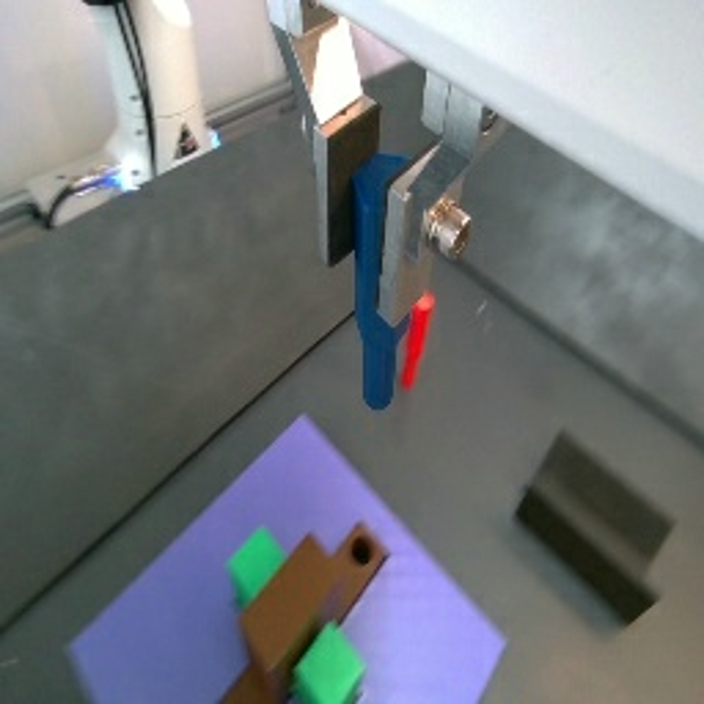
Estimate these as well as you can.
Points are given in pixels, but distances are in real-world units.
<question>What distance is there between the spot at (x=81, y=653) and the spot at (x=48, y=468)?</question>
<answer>~13 centimeters</answer>
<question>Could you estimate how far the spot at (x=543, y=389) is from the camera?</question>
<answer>~55 centimeters</answer>
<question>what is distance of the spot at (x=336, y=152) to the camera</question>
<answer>~13 centimeters</answer>
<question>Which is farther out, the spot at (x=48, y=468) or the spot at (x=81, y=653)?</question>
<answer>The spot at (x=48, y=468)</answer>
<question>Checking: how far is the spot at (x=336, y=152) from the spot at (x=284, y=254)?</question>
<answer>~40 centimeters</answer>
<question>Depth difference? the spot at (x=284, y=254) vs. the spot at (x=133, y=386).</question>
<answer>~11 centimeters</answer>
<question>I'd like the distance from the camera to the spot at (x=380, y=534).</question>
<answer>~37 centimeters</answer>
